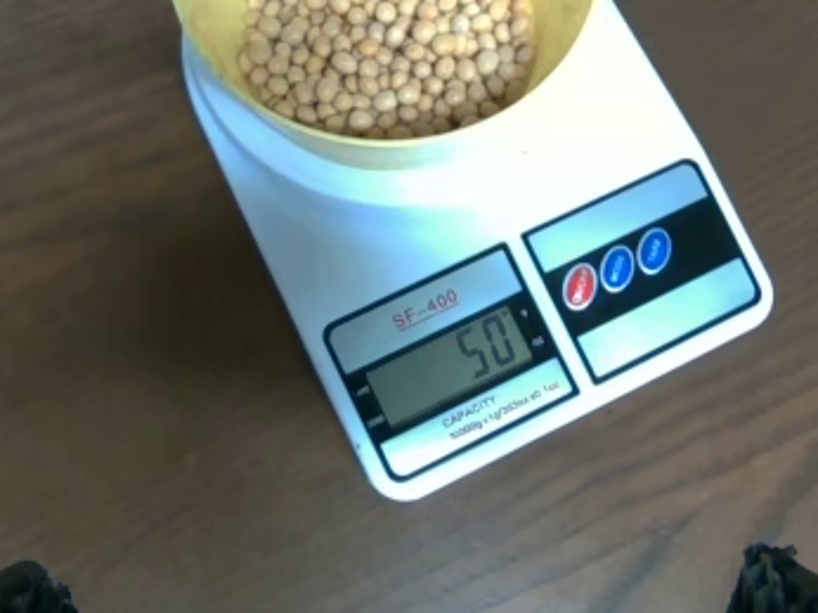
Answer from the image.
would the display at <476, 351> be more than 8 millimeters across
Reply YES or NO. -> YES
